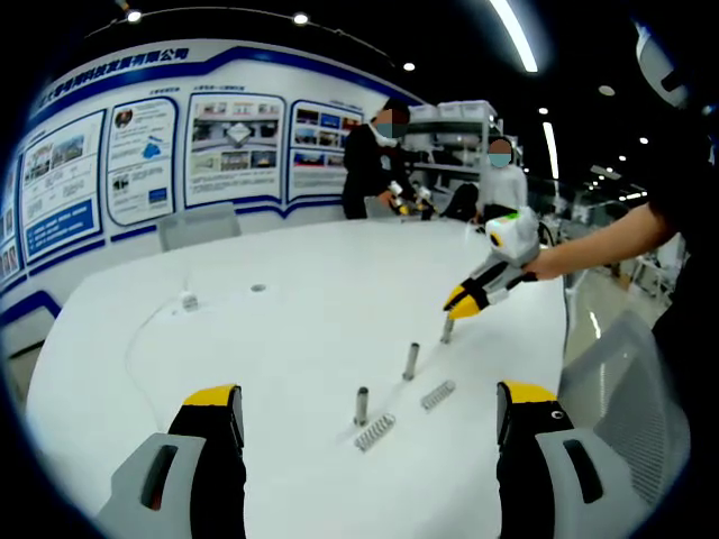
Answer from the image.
**Question:** Is the spot at pixel (397, 115) further back in the scene than the spot at pixel (293, 435)? Return a boolean.
**Answer:** True

**Question:** Compared with the spot at pixel (218, 291), is the spot at pixel (212, 266) farther from the camera? Return a boolean.
**Answer:** True

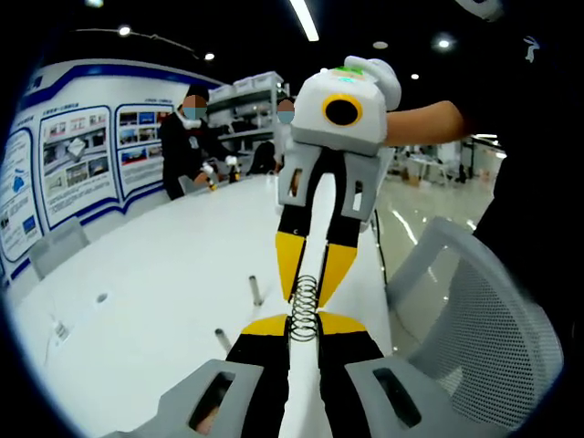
**Question:** Is the spot at pixel (327, 254) further back in the scene than the spot at pixel (395, 180)? Return a boolean.
**Answer:** False

**Question:** Compared with the spot at pixel (431, 295), is the spot at pixel (359, 304) farther from the camera? Return a boolean.
**Answer:** True

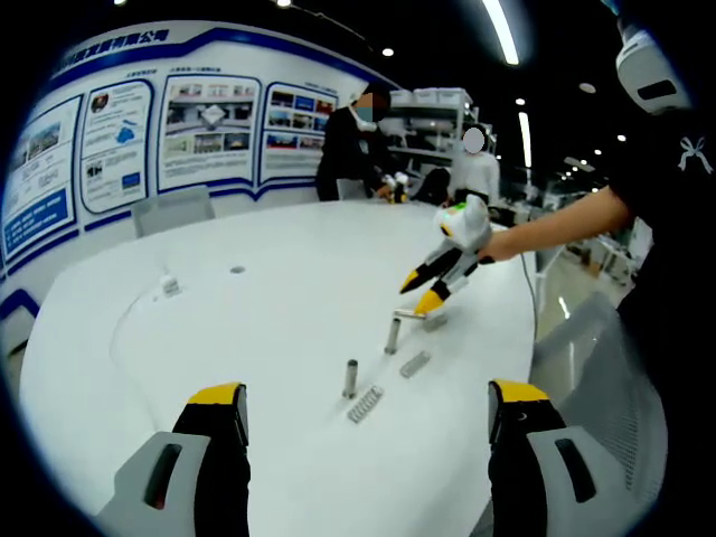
**Question:** Is the spot at pixel (218, 396) further back in the scene than the spot at pixel (365, 184)? Return a boolean.
**Answer:** False

**Question:** Compared with the spot at pixel (437, 441), is the spot at pixel (231, 179) farther from the camera? Return a boolean.
**Answer:** True

